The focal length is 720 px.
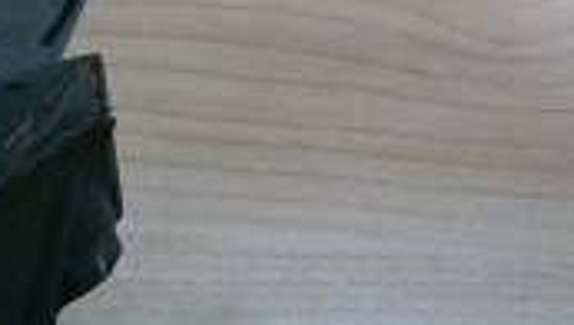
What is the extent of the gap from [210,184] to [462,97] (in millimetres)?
47

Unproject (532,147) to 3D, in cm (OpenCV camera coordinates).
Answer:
(4.3, -0.2, 12.3)

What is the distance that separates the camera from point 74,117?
0.263ft

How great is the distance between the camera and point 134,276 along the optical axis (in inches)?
4.59

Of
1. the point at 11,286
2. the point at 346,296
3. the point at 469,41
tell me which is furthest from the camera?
the point at 469,41

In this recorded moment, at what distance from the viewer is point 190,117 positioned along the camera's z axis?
0.431ft

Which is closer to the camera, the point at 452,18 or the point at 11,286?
the point at 11,286

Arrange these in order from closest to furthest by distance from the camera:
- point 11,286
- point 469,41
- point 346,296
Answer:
point 11,286
point 346,296
point 469,41

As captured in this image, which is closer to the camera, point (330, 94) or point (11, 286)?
point (11, 286)

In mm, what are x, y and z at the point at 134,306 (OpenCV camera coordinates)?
(-22, 21, 114)

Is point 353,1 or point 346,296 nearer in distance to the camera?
point 346,296

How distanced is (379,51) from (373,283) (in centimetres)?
4.7

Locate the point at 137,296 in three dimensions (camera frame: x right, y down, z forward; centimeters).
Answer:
(-2.2, 2.0, 11.5)

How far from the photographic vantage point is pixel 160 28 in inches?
5.63

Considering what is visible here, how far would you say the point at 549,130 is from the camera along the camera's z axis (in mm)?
124

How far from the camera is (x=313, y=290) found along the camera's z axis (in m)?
0.113

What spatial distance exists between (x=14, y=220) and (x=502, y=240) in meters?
0.074

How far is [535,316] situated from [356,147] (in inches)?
1.59

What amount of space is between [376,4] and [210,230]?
5.7 cm

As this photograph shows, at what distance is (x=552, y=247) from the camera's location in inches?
4.45

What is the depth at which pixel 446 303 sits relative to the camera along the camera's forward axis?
0.361 ft

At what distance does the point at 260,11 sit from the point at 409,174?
0.047m

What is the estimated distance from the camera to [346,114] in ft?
0.424
